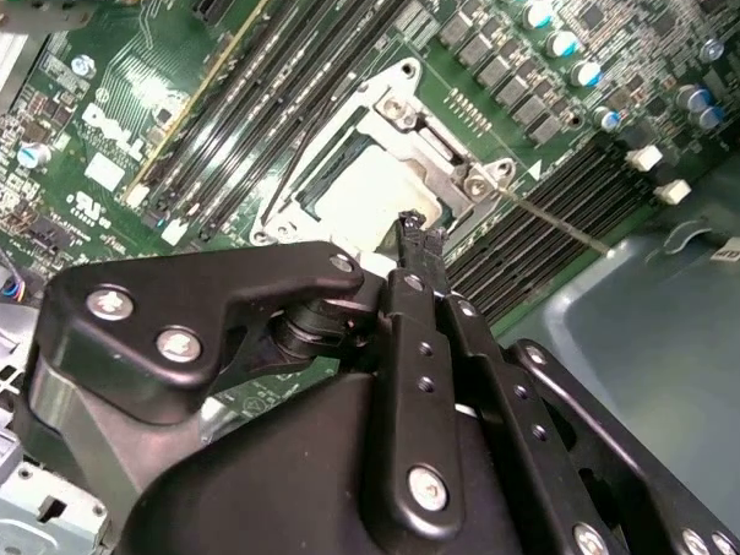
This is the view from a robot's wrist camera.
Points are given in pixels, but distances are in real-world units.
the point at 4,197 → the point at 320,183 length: 5.5 inches
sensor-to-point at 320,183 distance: 7.9 inches
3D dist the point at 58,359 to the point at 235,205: 5.8 inches
